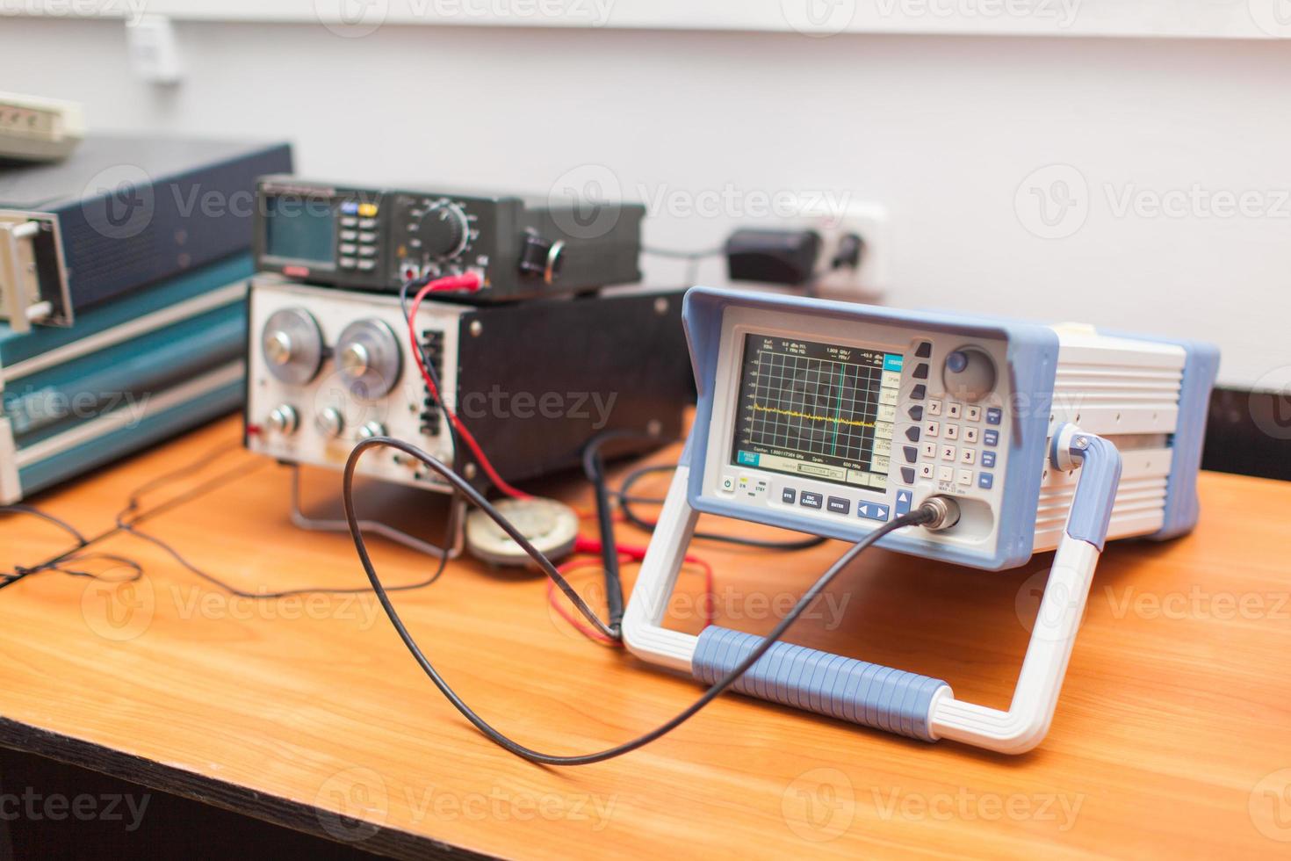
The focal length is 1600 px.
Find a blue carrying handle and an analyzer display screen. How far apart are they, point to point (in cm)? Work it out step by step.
Blue carrying handle: pixel (820, 683), depth ~ 105.5 cm
Analyzer display screen: pixel (816, 409), depth ~ 109.5 cm
Gap in the image plane ~ 18.1 cm
Depth gap = 109.5 - 105.5 = 4.0 cm
Straight-line distance = sqrt(gap in the image plane**2 + depth gap**2) = sqrt(18.1**2 + 4.0**2) = 18.5 cm
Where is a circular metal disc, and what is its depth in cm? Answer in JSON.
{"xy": [530, 523], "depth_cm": 131.3}
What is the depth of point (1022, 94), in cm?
150.9
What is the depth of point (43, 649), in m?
1.14
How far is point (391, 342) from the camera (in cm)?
127.5
